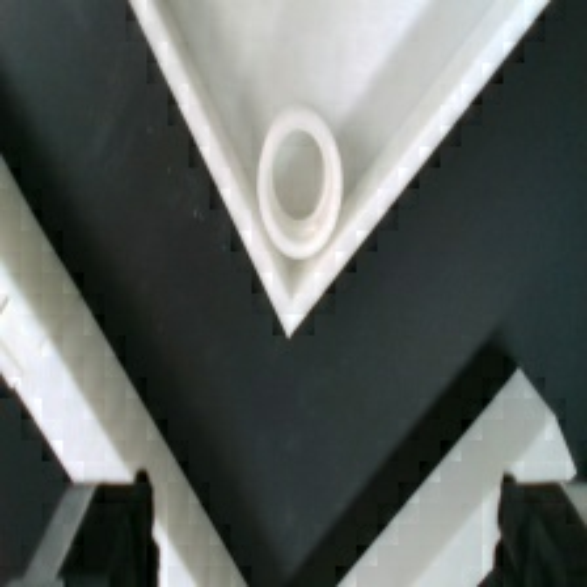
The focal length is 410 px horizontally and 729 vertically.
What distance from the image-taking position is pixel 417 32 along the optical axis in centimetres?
17.4

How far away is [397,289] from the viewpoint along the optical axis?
0.637 ft

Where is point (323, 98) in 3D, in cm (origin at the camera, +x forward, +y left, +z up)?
(17.7, -1.1, 4.6)

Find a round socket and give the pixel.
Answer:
(300, 179)

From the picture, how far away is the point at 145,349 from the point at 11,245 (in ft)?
0.190

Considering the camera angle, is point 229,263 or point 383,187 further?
point 229,263

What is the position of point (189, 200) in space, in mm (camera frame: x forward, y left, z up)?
(184, 48, 22)

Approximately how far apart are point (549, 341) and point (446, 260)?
5.8 centimetres

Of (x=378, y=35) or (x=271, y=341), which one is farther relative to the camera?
(x=271, y=341)

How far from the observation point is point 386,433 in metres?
0.207

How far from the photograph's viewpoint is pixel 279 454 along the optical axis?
20.7cm

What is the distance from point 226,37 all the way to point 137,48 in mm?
37

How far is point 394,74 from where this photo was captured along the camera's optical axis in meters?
0.176

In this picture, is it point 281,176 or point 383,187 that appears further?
point 281,176

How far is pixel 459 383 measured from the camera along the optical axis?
203mm

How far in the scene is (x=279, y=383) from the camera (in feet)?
0.657

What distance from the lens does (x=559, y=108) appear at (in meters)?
0.183
